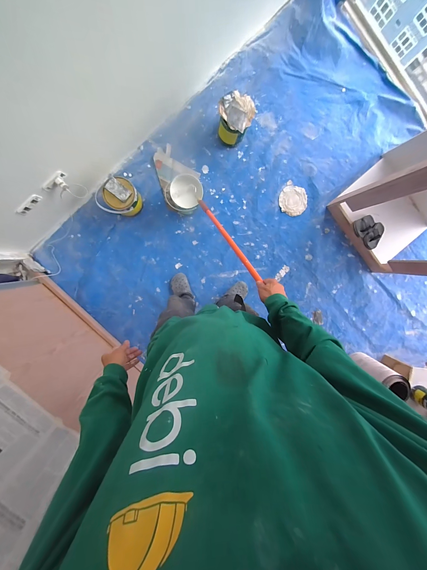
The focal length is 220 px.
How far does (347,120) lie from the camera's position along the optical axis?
136.0 cm

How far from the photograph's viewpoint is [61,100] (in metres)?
1.072

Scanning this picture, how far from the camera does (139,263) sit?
4.353 feet

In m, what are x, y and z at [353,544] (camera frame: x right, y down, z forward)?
(0.090, 0.168, 0.141)

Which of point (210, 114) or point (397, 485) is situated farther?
point (210, 114)

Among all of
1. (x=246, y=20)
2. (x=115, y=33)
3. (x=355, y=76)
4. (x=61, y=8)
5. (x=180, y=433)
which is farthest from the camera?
(x=355, y=76)

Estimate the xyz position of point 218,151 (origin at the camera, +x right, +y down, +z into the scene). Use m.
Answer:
(0.029, -0.805, 1.312)

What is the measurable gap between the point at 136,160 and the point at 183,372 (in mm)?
1326

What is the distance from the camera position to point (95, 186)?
1.342 m

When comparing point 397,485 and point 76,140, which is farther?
point 76,140

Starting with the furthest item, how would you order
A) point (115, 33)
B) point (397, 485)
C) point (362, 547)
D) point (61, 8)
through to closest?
point (115, 33)
point (61, 8)
point (397, 485)
point (362, 547)

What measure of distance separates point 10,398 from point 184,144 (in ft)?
4.714

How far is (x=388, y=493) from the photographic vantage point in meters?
0.165

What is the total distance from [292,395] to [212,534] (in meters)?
0.167

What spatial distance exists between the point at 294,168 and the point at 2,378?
5.513 feet

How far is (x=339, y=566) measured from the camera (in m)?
0.132

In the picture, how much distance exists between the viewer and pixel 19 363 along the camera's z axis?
75.3 centimetres

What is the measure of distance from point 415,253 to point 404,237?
154 mm

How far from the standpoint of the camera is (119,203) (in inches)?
43.24

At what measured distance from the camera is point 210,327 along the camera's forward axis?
0.424 metres

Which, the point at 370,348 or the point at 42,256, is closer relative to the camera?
the point at 42,256

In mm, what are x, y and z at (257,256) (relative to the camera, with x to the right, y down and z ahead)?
(277, -180, 1358)

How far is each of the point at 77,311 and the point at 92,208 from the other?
0.609 meters
